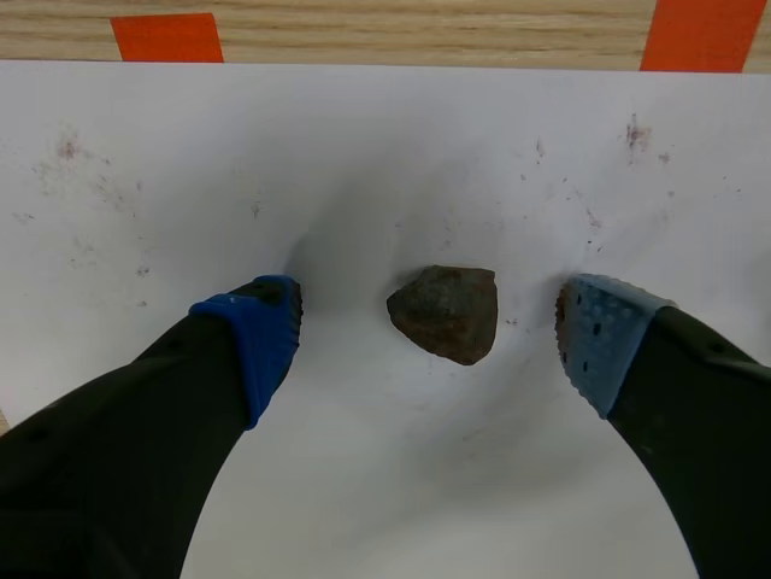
In this image, the depth of the white paper sheet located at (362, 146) is roughly 10.1 centimetres.
From the look of it, the small dark brown lumpy mineral is 9.8 centimetres from the camera.
For the small dark brown lumpy mineral, the width is 2.5 centimetres.
